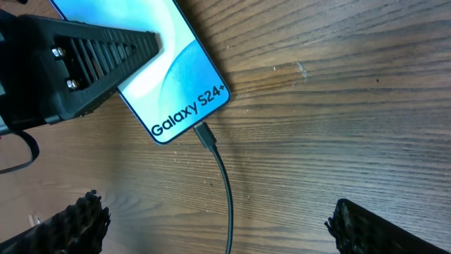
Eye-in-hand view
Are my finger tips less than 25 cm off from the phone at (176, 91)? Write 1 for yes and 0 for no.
1

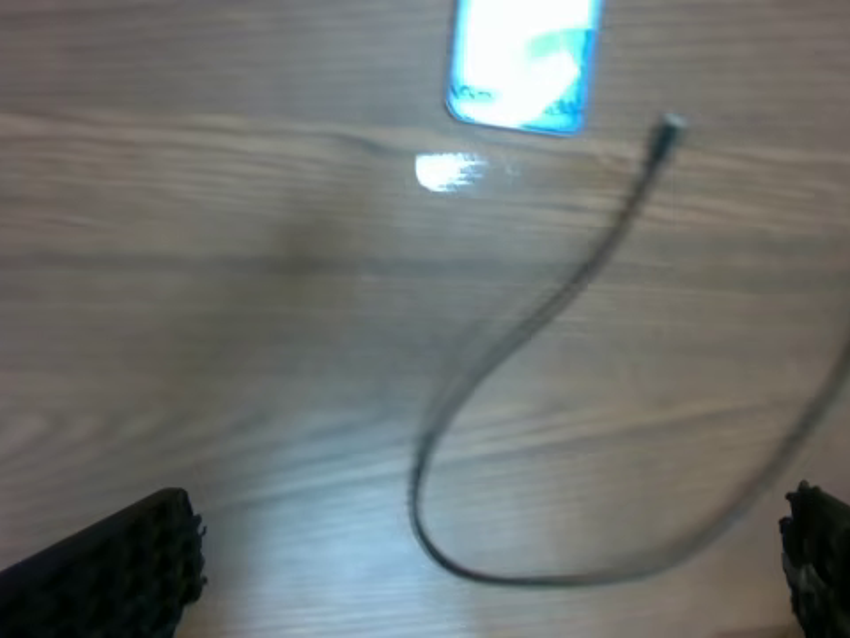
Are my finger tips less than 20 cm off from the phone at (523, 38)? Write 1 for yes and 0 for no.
0

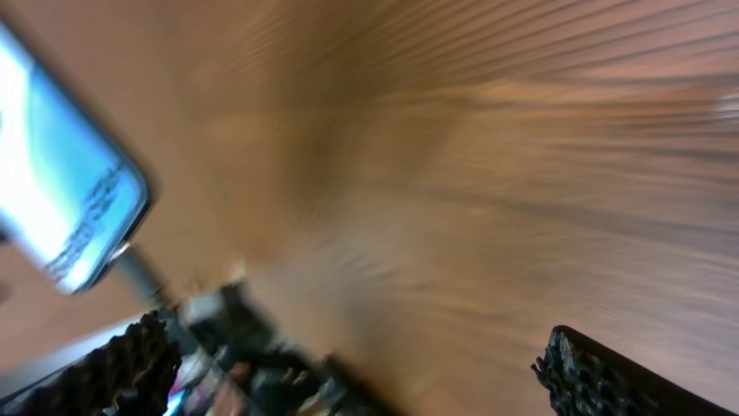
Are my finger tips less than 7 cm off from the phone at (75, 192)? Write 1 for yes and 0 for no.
0

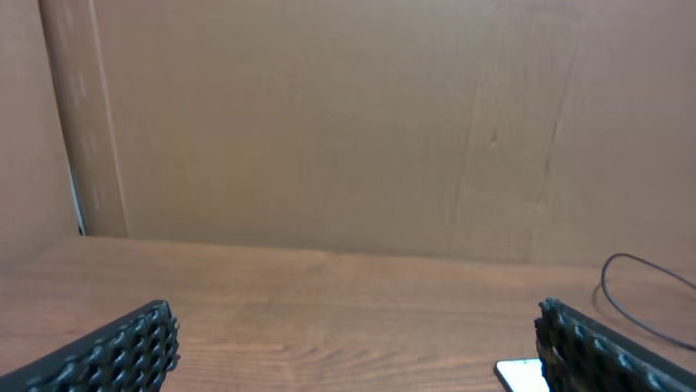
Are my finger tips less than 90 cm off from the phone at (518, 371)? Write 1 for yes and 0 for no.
1

